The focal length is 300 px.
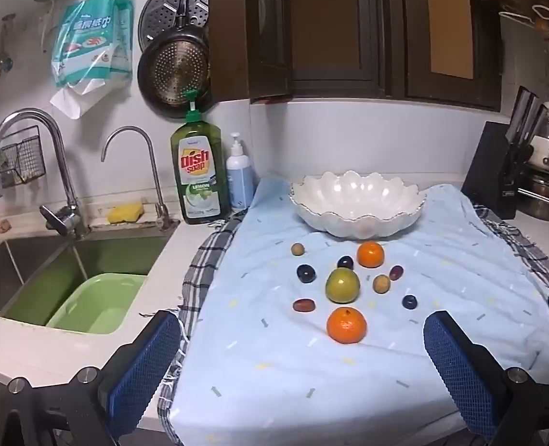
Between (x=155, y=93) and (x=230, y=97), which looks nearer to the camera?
(x=230, y=97)

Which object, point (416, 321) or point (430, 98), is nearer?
point (416, 321)

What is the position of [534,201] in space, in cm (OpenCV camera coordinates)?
(68.9, -6.2, 56.1)

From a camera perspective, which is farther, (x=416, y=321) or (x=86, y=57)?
(x=86, y=57)

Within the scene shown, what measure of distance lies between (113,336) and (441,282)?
0.492m

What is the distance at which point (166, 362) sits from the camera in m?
0.093

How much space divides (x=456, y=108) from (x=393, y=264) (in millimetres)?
536

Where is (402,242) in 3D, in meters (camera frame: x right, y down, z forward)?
(0.240, 0.036, 0.518)

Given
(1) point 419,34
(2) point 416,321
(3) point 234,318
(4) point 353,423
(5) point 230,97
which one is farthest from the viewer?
(1) point 419,34

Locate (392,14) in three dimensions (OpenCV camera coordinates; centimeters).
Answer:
(30.2, -56.9, 60.5)

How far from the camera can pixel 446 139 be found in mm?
689

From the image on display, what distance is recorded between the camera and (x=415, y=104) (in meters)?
0.660

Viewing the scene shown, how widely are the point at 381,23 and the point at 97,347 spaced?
97.7 centimetres

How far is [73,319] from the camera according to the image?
585mm

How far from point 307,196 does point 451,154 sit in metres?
0.440

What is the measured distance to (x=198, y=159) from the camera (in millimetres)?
603

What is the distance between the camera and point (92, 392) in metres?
0.061

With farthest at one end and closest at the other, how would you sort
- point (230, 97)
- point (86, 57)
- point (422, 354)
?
point (86, 57) → point (230, 97) → point (422, 354)

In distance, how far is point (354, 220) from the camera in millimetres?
482

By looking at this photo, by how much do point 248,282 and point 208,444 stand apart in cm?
24.7

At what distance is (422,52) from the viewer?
64.5cm

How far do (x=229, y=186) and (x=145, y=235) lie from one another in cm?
23.9

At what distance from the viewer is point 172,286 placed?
0.450m
